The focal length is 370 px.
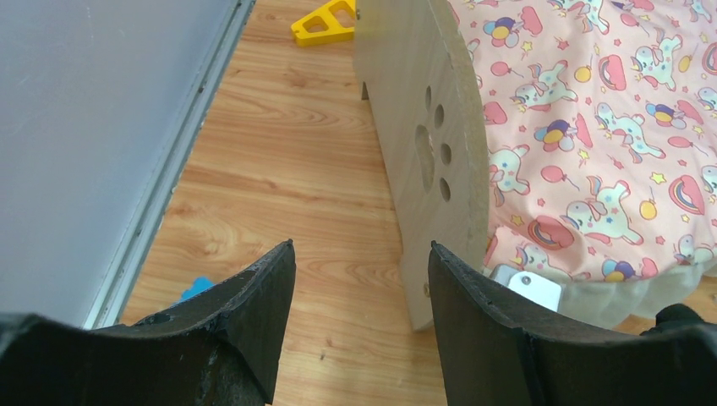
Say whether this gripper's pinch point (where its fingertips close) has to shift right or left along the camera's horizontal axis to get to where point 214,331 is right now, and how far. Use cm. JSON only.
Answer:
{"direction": "left", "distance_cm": 2.7}

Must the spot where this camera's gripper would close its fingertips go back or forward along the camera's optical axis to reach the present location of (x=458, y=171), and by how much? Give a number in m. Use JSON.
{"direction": "forward", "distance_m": 0.064}

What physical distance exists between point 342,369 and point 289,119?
1.049 ft

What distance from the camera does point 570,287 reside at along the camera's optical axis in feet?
0.872

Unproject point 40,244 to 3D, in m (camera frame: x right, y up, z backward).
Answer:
(-0.311, -0.035, -0.345)

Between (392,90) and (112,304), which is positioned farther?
(112,304)

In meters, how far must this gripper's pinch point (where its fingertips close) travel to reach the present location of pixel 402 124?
0.193

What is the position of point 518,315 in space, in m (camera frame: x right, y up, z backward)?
(0.033, -0.023, -0.079)

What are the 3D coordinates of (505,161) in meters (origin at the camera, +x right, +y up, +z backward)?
(0.120, 0.039, -0.312)

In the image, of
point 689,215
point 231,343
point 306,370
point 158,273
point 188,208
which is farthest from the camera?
point 188,208

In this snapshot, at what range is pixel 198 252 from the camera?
40.9 centimetres

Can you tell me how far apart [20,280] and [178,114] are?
288mm

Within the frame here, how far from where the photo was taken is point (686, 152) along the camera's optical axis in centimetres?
30.5

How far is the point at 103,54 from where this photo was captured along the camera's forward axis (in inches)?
15.03

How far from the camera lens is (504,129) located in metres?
0.322

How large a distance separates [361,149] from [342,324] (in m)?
0.222

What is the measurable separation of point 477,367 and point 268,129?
451mm

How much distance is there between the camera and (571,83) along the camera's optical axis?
0.315 meters

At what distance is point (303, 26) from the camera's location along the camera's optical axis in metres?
0.560

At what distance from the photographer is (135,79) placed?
43.5 centimetres

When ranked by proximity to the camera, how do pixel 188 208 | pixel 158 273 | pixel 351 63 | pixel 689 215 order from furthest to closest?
pixel 351 63, pixel 188 208, pixel 158 273, pixel 689 215

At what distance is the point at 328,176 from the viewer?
0.460m

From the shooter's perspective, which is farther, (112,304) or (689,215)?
(112,304)

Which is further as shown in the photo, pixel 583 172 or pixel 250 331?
pixel 583 172

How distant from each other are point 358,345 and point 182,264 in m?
0.213

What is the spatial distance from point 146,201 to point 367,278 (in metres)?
0.308

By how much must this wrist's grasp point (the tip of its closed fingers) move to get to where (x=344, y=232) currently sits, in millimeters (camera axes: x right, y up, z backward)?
(-23, -12, -279)
